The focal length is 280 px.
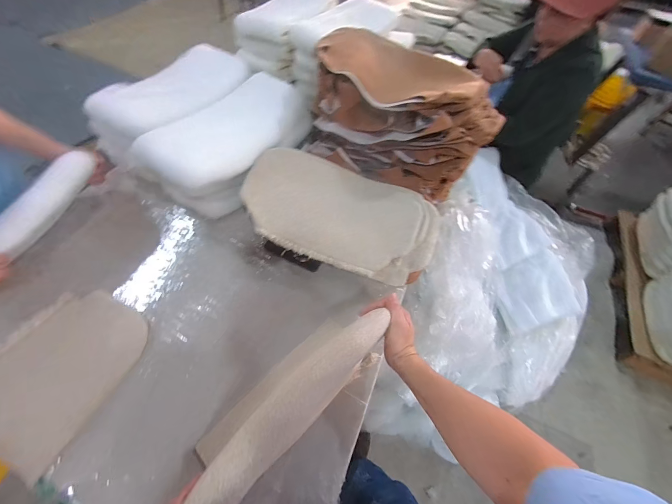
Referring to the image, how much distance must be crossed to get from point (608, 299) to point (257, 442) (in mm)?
1939

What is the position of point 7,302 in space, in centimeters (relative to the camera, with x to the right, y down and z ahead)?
(-79.0, 12.1, 68.2)

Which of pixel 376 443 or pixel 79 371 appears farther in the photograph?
pixel 376 443

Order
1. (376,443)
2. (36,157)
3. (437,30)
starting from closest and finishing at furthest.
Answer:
1. (36,157)
2. (376,443)
3. (437,30)

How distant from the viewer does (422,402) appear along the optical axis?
1.515 feet

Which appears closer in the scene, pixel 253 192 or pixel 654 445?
pixel 253 192

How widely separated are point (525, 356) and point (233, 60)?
4.415 feet

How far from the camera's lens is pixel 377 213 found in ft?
2.355

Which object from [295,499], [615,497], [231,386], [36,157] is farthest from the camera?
[36,157]

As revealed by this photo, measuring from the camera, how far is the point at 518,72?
1177 millimetres

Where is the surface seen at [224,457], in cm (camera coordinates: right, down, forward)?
(-14.5, 26.9, 37.1)

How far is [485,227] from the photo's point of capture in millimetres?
927

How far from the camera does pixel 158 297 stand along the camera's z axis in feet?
2.200

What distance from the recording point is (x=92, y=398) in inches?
23.24

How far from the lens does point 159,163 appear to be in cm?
65.2

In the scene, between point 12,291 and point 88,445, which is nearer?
point 88,445

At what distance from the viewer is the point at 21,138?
74.3 centimetres

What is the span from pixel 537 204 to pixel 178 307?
1.392 meters

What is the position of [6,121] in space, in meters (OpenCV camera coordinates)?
(-0.834, -0.331, 0.718)

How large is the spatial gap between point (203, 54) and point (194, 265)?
0.652 metres

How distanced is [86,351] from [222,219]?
0.429m

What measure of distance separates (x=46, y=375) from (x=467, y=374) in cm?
105.7

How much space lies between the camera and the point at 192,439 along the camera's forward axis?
0.542 metres
